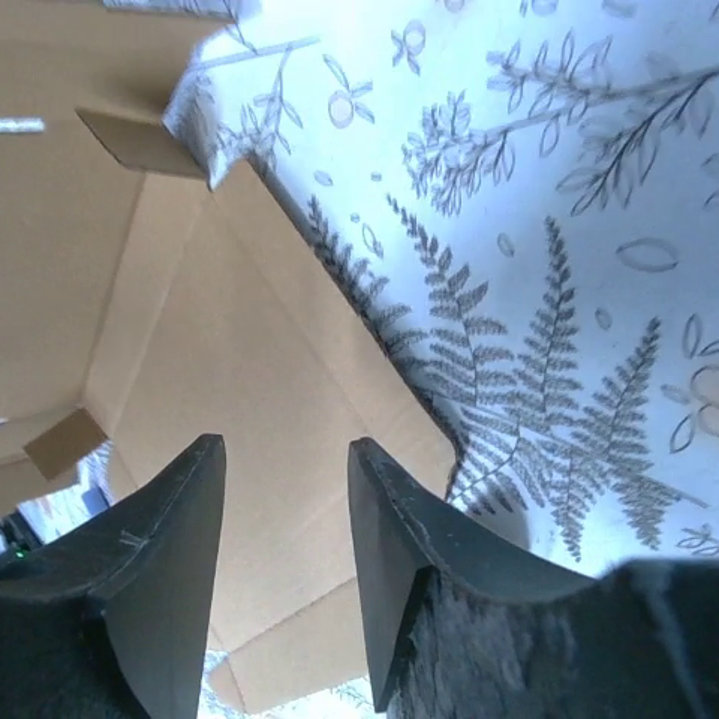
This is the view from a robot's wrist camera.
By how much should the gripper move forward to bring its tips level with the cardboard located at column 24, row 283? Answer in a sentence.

In the gripper's forward direction, the gap from the tips to the cardboard located at column 24, row 283 measures 11 centimeters.

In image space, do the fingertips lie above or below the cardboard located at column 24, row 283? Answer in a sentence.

In the photo, the fingertips are below the cardboard located at column 24, row 283.

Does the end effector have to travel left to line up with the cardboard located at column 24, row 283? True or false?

true

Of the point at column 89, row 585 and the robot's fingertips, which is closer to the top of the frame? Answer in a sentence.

The robot's fingertips are closer to the top edge than the point at column 89, row 585.

